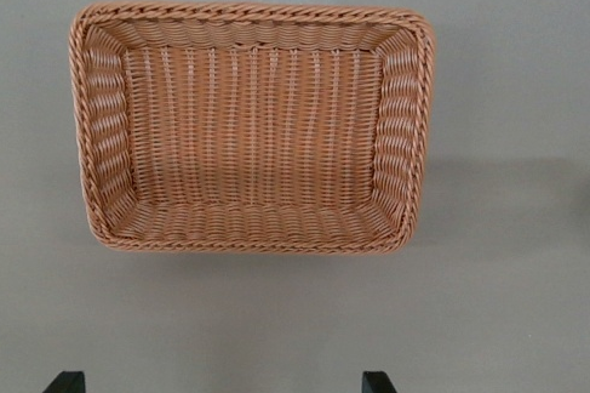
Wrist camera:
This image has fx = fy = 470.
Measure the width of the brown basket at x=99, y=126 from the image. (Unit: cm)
23.9 centimetres wide.

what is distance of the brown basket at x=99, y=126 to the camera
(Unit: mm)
470 millimetres.

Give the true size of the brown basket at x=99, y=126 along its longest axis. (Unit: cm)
34.1 centimetres.

